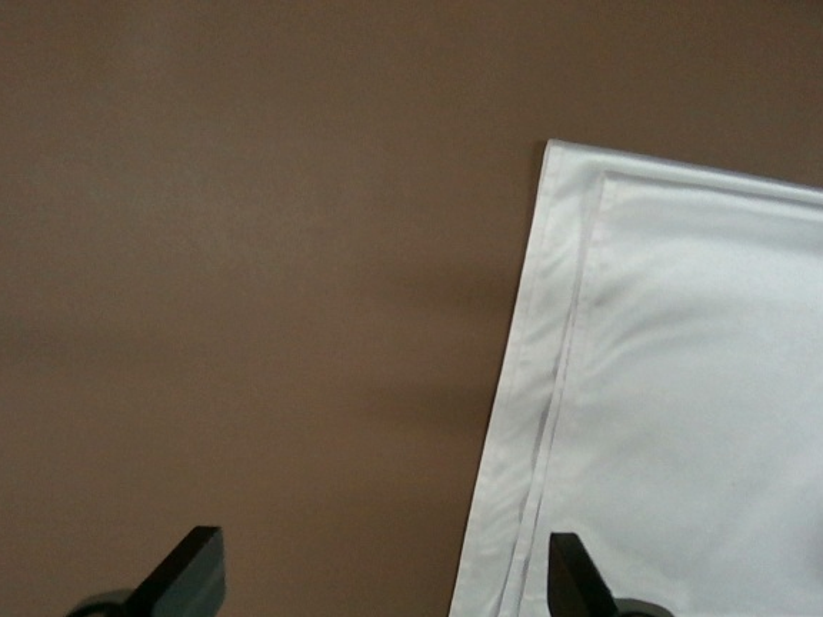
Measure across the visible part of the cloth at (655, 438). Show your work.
Real span ≈ 36.8 cm
Edge pixels: (655, 160), (655, 602)
Apparent span = 602 - 160 = 442 px
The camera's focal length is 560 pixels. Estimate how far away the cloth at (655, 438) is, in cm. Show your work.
Depth = focal length * real span / apparent span = 560 * 36.8 / 442 = 46.6 cm
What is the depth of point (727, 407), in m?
0.45
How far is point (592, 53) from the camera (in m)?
0.40
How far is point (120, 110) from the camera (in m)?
0.39
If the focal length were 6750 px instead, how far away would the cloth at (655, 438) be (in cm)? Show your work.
Depth = focal length * real span / apparent span = 6750 * 36.8 / 442 = 562.0 cm
